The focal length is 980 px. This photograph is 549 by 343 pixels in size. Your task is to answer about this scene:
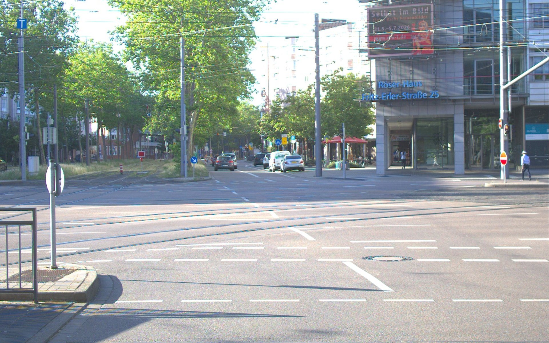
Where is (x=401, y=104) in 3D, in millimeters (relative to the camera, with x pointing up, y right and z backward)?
(4132, 8404, -64101)

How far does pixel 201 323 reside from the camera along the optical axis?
9.03m

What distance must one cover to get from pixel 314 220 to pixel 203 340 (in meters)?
14.6

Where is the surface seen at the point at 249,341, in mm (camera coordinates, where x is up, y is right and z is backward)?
(-1435, -190, -8154)

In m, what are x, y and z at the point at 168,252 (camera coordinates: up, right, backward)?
(-1.35, -1.66, -15.66)

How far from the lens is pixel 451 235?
728 inches

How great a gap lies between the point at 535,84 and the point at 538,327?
55.0m

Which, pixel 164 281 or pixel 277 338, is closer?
pixel 277 338

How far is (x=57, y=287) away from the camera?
34.7ft

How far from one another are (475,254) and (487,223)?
6.06 meters

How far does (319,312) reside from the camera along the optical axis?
9.66 m

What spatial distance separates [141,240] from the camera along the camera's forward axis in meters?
18.1

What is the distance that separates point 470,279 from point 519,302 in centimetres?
189

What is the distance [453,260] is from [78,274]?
5.67 meters

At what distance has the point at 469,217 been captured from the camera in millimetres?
23137

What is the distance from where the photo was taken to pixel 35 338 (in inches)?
325

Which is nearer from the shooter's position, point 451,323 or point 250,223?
point 451,323

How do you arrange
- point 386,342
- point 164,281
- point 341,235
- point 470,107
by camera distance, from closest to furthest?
point 386,342
point 164,281
point 341,235
point 470,107

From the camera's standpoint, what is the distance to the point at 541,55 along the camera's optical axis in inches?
2365

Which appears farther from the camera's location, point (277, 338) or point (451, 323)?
point (451, 323)

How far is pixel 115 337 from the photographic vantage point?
331 inches

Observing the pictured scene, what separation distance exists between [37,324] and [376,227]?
12129mm

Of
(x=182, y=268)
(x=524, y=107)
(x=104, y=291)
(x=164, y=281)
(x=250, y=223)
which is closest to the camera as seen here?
(x=104, y=291)
